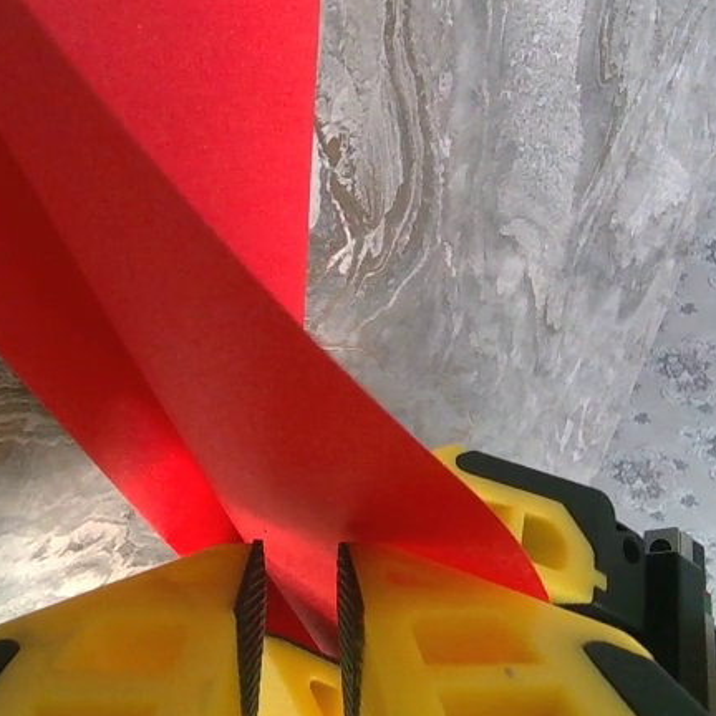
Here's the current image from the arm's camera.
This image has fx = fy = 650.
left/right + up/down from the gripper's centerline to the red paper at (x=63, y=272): 0.030 meters left; 0.043 meters up.
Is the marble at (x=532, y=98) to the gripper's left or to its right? Right.
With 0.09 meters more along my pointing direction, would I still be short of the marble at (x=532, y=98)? Yes.
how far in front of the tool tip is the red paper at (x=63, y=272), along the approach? 0.009 meters.
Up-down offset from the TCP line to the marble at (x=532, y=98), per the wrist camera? 0.052 meters up.
